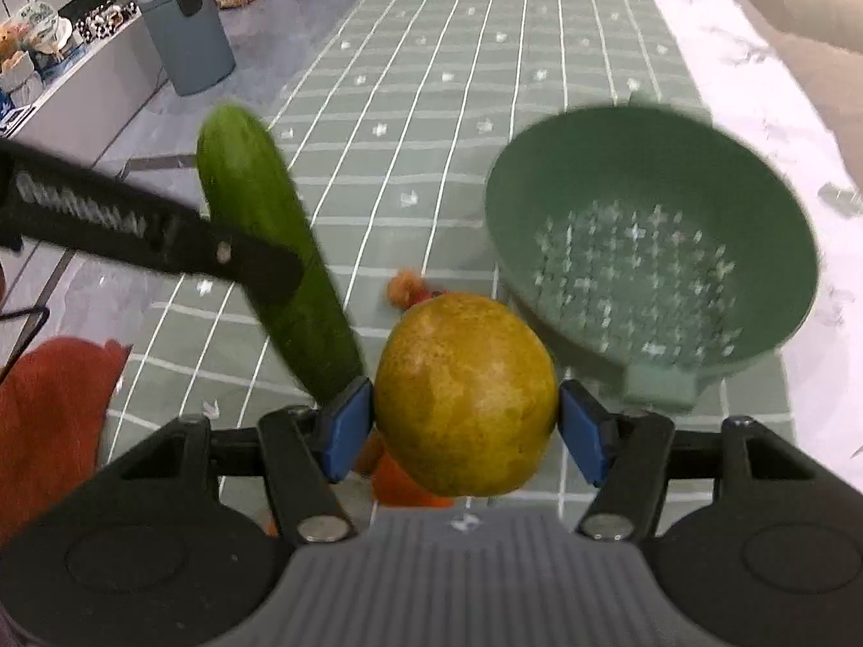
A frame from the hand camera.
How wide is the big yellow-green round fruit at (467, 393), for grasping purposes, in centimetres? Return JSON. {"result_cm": 5.0}
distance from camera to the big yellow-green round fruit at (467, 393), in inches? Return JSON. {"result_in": 4.6}
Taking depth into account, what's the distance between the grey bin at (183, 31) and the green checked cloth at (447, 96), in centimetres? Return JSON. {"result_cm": 129.0}
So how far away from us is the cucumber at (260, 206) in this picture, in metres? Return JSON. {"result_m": 0.149}
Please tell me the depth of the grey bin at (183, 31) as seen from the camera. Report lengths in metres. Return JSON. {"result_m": 1.198}
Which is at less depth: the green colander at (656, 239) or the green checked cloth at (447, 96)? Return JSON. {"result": "green colander"}
